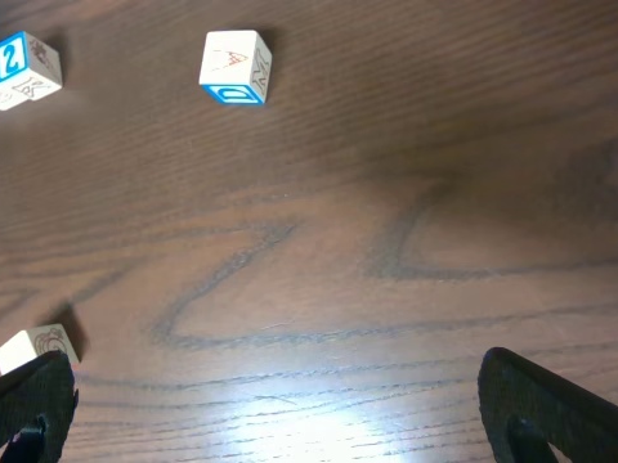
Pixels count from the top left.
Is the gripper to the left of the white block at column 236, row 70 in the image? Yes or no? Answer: no
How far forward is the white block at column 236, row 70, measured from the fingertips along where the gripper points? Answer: About 6.6 in, forward only.
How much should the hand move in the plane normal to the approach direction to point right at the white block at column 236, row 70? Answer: Go 0.8 in to the left and 2.2 in up.
